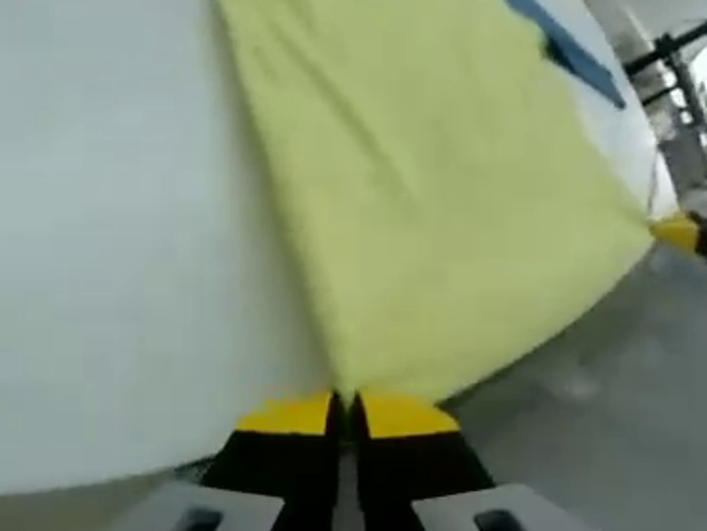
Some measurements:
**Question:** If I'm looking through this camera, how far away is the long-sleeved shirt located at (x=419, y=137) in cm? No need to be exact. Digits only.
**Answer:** 21

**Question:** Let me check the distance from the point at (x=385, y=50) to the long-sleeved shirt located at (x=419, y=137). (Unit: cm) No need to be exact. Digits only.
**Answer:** 6

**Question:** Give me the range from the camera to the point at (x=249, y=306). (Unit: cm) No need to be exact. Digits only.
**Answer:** 14

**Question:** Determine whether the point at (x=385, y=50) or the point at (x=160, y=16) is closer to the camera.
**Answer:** point at (x=160, y=16)

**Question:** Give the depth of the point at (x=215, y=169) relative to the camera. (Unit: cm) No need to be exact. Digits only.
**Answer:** 15

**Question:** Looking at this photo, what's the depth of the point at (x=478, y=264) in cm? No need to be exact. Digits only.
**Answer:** 19

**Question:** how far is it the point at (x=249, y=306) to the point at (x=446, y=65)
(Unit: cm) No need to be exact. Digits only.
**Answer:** 21

